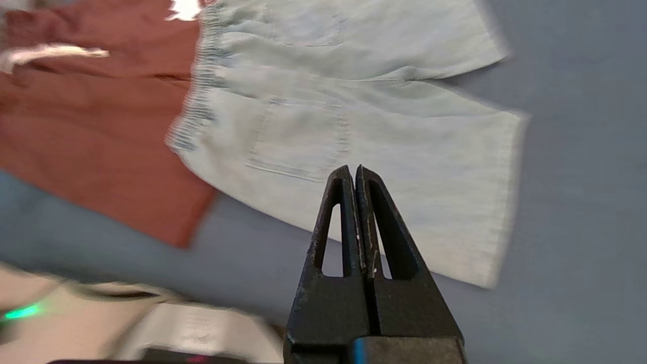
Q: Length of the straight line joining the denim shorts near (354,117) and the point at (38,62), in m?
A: about 0.565 metres
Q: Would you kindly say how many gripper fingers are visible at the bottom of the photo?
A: Two
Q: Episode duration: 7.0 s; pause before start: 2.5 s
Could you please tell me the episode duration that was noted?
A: 7.0 s
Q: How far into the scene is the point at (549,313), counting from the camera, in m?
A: about 0.437 metres
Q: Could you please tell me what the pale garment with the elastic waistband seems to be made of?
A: Light denim fabric
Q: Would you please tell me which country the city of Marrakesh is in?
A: Marrakesh is in Morocco.
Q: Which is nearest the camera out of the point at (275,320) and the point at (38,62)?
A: the point at (275,320)
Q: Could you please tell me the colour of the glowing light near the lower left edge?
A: Green
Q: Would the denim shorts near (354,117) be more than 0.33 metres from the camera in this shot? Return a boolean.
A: true
